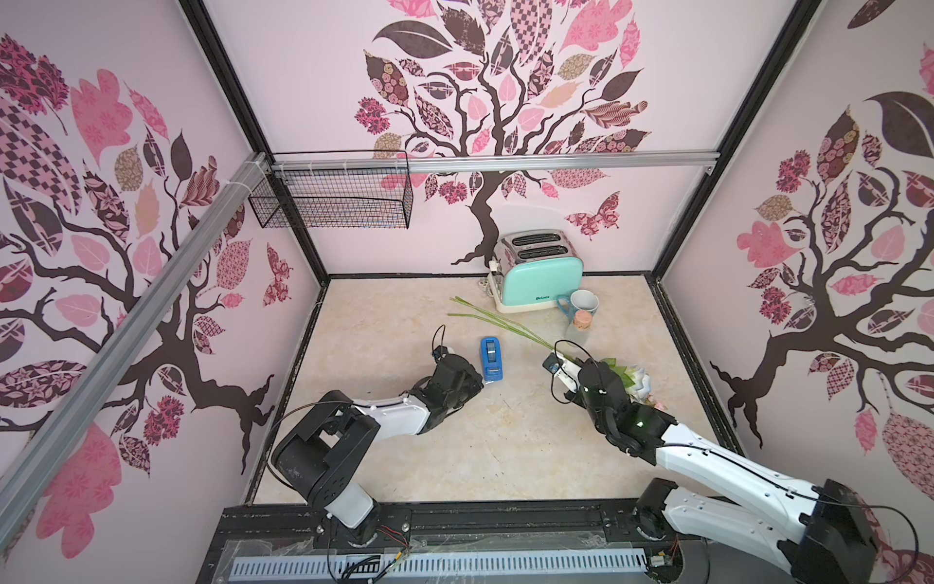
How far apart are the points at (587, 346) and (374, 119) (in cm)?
84.2
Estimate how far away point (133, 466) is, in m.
0.581
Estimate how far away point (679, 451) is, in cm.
52.4
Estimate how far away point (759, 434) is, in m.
0.858
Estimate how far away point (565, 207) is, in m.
1.093
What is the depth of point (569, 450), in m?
0.861
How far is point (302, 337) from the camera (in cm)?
112.9
